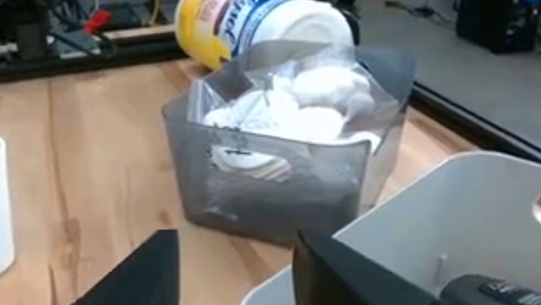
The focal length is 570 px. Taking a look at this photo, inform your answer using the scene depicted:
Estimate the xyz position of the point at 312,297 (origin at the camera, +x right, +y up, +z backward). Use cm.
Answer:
(0.7, -2.4, -9.5)

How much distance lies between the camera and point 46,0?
65.9 cm

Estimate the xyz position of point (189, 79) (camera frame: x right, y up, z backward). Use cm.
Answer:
(-9.8, 8.7, -68.0)

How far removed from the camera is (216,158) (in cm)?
36.1

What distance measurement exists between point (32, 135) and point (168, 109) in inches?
8.75

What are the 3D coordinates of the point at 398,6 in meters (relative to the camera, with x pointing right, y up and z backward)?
(1.018, 1.189, -4.840)

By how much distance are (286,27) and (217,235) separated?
23.3 cm

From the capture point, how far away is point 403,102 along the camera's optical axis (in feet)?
1.569

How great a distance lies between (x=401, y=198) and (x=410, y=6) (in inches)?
186.42

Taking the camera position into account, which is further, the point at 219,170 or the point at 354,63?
the point at 354,63

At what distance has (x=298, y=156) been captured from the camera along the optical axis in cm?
34.3

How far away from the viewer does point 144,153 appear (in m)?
0.504

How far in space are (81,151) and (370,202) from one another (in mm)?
263

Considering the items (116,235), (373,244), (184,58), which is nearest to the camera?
(373,244)

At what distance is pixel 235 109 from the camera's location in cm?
41.4

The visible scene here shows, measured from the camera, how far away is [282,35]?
53.6cm

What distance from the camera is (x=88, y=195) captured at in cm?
43.6

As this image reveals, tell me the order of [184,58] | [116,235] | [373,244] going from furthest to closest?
[184,58] → [116,235] → [373,244]

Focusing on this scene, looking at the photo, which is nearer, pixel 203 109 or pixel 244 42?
pixel 203 109

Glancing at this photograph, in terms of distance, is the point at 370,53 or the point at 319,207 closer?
the point at 319,207

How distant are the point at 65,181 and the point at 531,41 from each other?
3.787 metres

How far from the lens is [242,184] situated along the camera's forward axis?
0.362 m

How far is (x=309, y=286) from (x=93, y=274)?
0.288m
